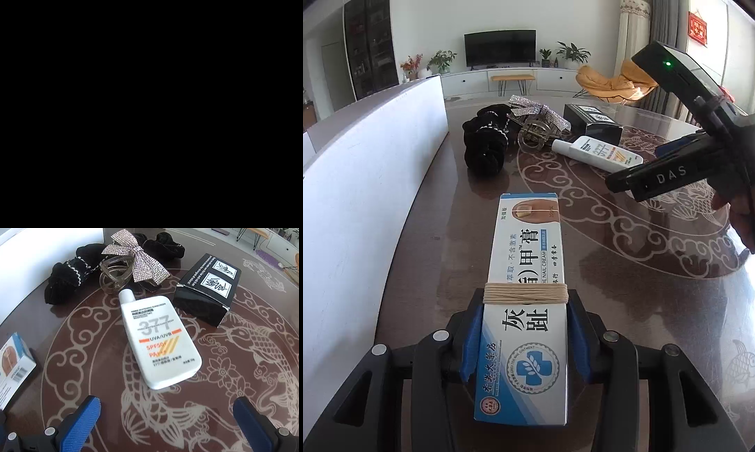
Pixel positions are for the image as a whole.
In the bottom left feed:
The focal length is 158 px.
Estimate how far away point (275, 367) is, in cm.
15.6
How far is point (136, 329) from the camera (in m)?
0.133
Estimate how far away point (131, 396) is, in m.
0.124
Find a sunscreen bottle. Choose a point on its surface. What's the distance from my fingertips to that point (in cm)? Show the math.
Where the fingertips would meet: at (167, 395), depth ≈ 12.9 cm
Sunscreen bottle: at (159, 339), depth ≈ 13.1 cm
Ahead = object depth - fingertip depth = 13.1 - 12.9 = 0.2 cm
Right of the fingertips ≈ -0.6 cm
Down from the fingertips ≈ -4.7 cm
Distance = √(ahead² + right² + down²) = √(0.2² + (-0.6)² + (-4.7)²) = 4.7 cm
